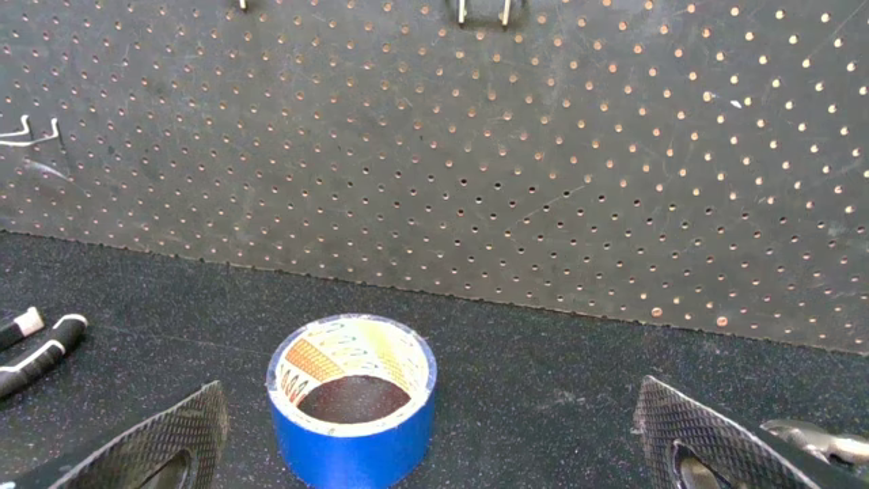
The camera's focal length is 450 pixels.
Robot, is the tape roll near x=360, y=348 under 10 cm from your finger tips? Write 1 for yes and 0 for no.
0
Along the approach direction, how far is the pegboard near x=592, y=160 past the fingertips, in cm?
About 24.0 cm.
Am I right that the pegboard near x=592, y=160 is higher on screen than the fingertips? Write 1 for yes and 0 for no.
1.
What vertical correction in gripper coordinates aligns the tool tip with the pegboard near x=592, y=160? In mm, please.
For the arm to point straight at the pegboard near x=592, y=160, its up/down shift in the gripper frame is 22 mm down.
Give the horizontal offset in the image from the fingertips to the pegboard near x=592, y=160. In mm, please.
111 mm to the right or so.
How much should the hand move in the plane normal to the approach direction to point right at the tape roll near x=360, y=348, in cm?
Move 4.9 cm to the left and 11.7 cm down.
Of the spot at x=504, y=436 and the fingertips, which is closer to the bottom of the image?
The spot at x=504, y=436 is closer to the bottom edge than the fingertips.
